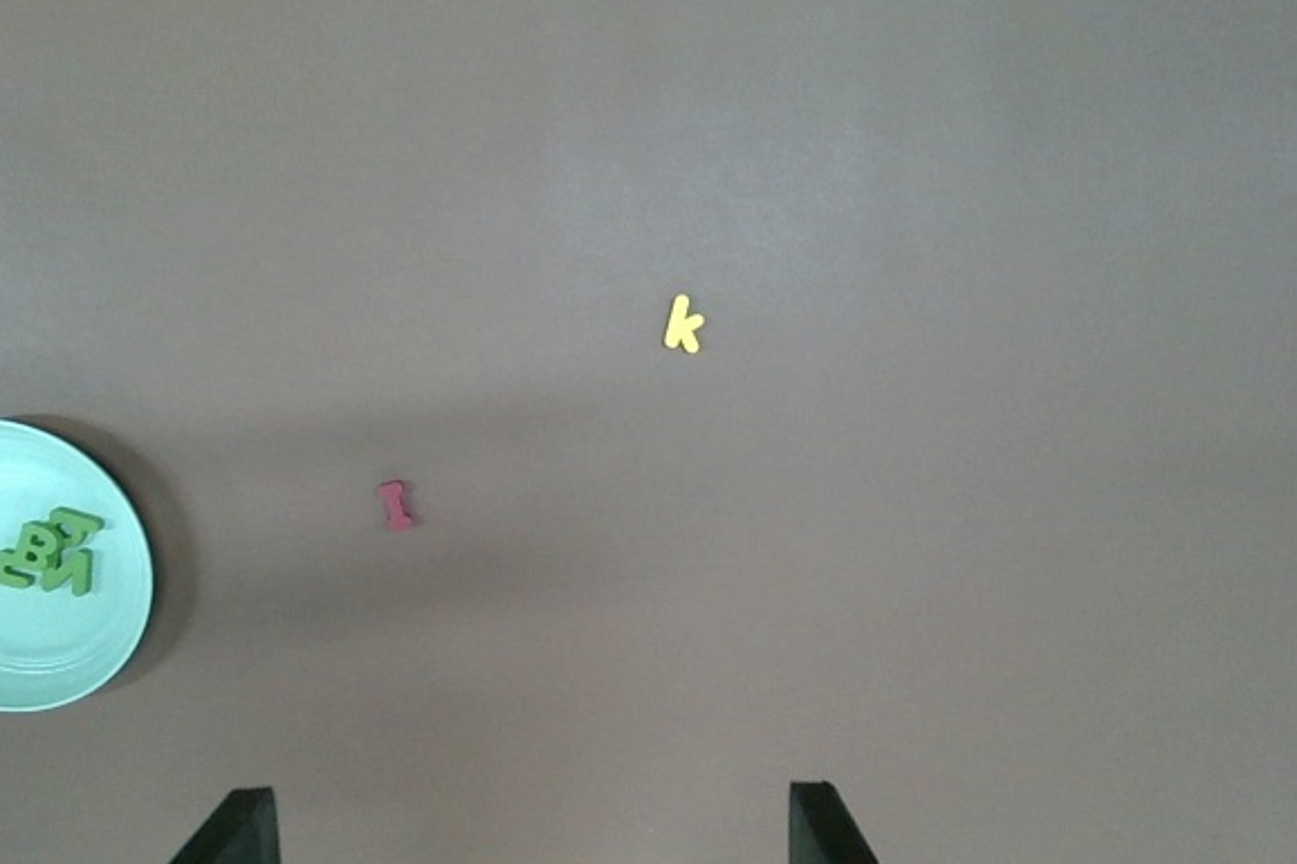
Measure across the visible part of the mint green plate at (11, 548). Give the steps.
Actual span: about 19.5 cm
Endpoints: (11, 423), (11, 710)
Apparent span = 710 - 423 = 287 px
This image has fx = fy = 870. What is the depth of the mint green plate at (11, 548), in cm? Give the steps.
Distance from the camera = focal length * actual span / apparent span = 870 * 19.5 / 287 = 59.1 cm
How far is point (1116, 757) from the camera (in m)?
0.621
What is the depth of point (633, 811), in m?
0.626
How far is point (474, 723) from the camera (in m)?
0.611
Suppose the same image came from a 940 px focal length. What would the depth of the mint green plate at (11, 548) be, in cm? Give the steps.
Distance from the camera = focal length * actual span / apparent span = 940 * 19.5 / 287 = 63.9 cm
